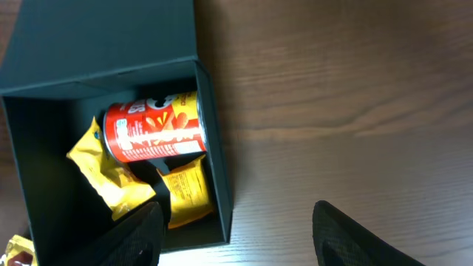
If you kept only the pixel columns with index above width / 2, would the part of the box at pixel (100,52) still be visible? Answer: No
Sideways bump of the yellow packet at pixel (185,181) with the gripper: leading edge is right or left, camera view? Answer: Left
